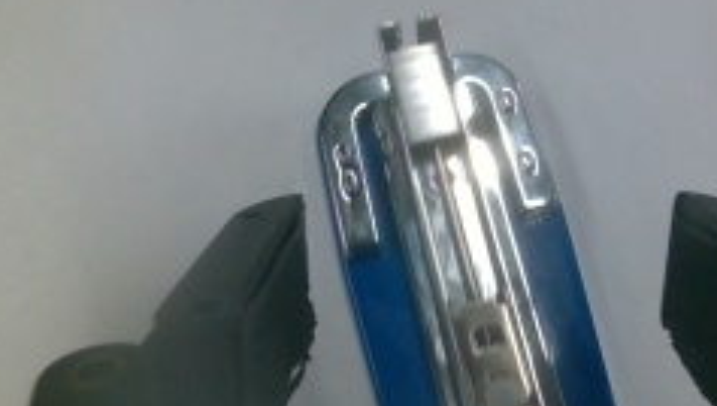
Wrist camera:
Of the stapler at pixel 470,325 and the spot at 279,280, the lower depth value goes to the spot at 279,280.
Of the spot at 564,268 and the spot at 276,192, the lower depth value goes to the spot at 564,268.
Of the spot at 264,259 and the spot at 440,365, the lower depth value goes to the spot at 264,259.
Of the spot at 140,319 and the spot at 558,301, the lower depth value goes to the spot at 558,301.
